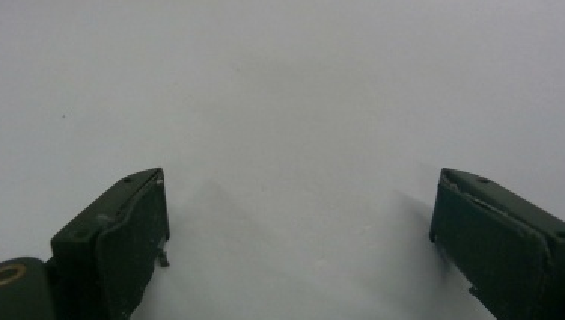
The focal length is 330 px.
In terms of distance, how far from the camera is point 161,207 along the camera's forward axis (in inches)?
3.70

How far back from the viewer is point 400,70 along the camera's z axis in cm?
15.7

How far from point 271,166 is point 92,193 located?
0.068 meters

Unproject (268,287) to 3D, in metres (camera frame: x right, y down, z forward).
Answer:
(-0.005, 0.046, 0.116)

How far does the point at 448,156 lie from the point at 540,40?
0.310 ft

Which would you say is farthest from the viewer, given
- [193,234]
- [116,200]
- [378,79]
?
[378,79]

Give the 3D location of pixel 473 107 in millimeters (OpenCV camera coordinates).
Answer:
(86, -23, 150)

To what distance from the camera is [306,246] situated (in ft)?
0.403

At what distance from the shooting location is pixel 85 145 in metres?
0.134

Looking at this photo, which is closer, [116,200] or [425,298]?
[116,200]

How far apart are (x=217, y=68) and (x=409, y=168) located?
0.313 feet

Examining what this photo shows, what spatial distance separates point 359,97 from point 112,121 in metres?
0.109

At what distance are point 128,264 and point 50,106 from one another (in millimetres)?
107

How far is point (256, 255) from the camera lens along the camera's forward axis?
120 mm

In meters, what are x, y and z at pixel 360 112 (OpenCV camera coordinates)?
(0.034, -0.021, 0.146)

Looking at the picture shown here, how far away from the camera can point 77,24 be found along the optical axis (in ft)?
0.516

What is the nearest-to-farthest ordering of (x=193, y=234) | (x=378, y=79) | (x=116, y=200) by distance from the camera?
(x=116, y=200)
(x=193, y=234)
(x=378, y=79)

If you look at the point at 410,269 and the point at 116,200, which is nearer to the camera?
the point at 116,200

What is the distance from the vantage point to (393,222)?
0.129 m

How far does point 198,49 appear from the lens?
0.510 feet

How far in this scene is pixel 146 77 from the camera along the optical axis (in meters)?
0.150

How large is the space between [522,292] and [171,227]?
9.2cm

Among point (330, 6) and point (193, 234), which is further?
point (330, 6)
